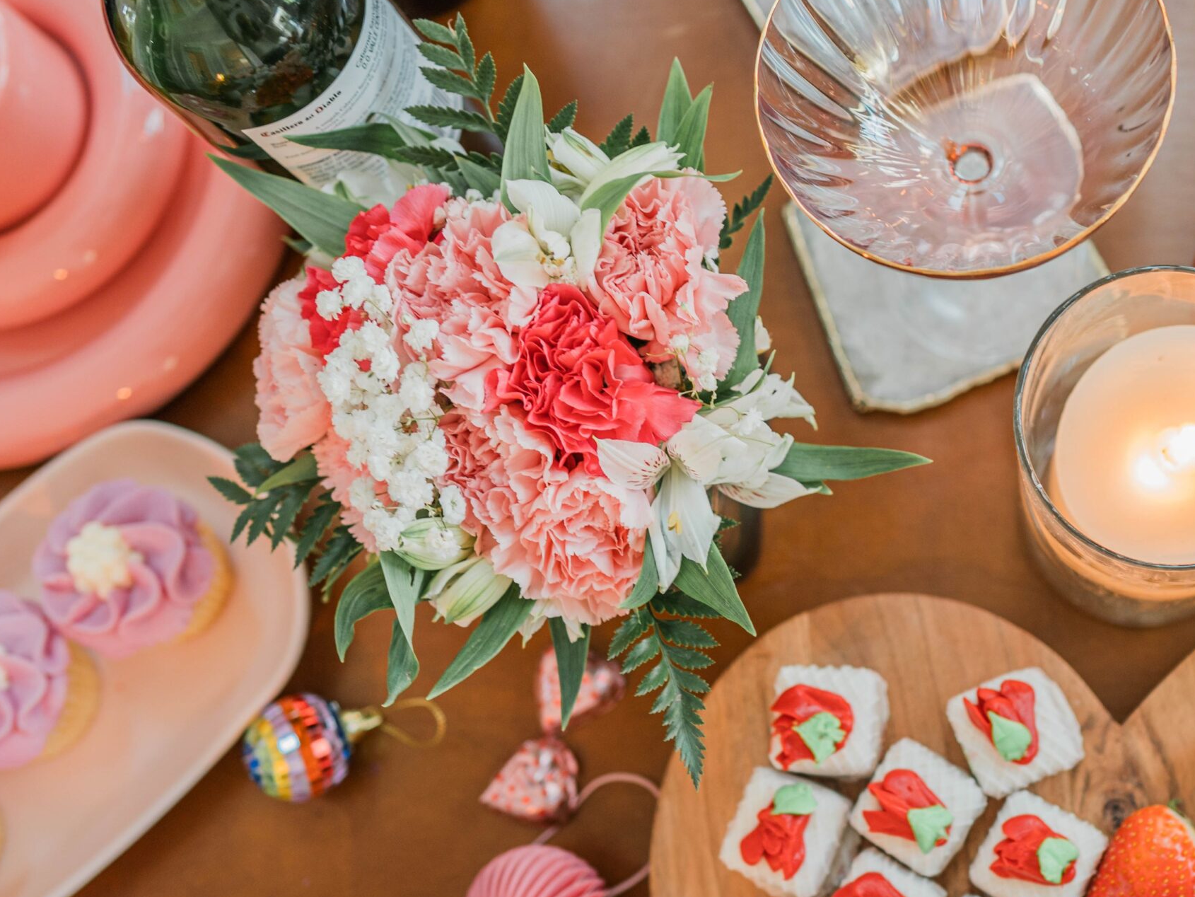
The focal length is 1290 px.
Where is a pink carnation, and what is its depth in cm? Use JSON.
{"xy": [546, 516], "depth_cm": 29.7}
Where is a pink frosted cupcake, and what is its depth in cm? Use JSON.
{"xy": [130, 569], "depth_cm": 44.5}
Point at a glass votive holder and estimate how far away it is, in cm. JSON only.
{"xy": [1053, 404], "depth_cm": 42.4}
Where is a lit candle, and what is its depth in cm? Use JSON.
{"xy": [1179, 446], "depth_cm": 39.4}
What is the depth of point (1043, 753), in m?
0.423
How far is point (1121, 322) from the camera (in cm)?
41.5
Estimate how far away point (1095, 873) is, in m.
0.418
